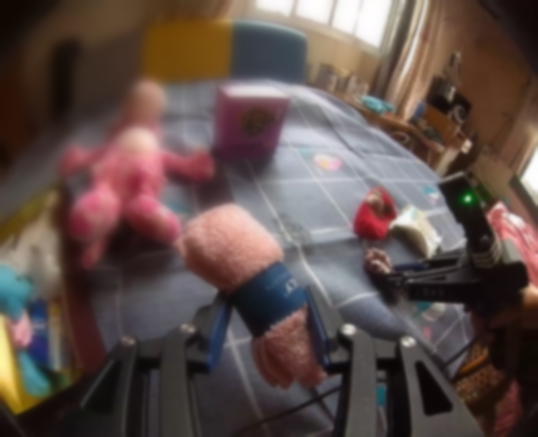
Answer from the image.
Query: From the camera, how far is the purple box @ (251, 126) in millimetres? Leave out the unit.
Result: 282
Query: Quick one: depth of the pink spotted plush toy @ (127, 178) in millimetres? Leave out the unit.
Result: 170
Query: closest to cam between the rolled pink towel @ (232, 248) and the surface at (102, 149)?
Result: rolled pink towel @ (232, 248)
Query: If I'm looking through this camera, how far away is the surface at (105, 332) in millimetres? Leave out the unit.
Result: 133
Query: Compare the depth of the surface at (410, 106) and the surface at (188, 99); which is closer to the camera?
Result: surface at (188, 99)
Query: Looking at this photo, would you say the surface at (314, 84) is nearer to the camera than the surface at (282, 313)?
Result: No
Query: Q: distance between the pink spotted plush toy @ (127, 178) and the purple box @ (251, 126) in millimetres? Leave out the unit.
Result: 193
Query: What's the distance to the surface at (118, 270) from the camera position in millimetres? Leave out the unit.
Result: 176
